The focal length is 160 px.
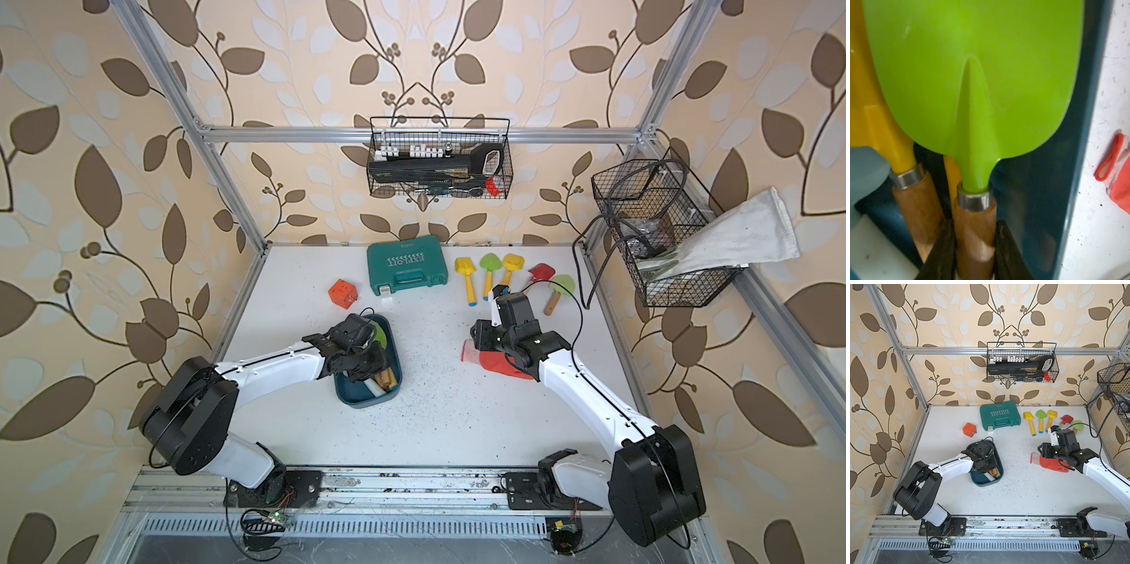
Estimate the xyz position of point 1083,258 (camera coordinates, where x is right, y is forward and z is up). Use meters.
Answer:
(0.166, 0.298, -0.199)

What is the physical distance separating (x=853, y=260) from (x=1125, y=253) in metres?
0.59

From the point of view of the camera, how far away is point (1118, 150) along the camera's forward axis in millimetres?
229

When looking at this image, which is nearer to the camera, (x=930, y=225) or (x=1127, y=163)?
(x=930, y=225)

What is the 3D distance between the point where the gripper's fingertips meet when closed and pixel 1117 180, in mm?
262

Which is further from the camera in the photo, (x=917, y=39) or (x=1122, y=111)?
(x=1122, y=111)

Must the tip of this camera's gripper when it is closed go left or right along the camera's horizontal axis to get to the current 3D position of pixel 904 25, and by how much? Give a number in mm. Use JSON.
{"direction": "left", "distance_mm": 21}

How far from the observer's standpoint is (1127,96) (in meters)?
0.23

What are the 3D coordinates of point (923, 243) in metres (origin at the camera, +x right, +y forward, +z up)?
(-0.039, 0.088, -0.056)

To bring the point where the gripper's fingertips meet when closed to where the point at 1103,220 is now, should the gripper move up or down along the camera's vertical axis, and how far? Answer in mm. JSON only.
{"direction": "down", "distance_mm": 84}

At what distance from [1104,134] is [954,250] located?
0.23m

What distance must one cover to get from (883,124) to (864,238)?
5.9cm

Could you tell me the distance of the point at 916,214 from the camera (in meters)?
0.08

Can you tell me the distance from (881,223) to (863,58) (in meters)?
0.09

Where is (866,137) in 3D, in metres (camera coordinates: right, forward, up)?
(-0.058, 0.068, 0.001)

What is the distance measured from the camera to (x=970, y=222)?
0.07 m

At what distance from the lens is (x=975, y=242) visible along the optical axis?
0.07 m

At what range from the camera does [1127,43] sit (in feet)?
0.65

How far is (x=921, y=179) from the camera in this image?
0.271 ft

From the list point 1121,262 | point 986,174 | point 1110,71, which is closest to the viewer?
point 986,174

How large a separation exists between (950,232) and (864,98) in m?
0.07

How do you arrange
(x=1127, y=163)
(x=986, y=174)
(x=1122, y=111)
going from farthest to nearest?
(x=1127, y=163), (x=1122, y=111), (x=986, y=174)

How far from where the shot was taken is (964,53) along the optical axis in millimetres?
57

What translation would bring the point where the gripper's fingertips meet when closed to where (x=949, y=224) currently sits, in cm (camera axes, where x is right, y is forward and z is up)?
(-1.3, -1.2, 0.7)

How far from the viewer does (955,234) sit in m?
0.08

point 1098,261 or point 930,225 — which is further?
point 1098,261
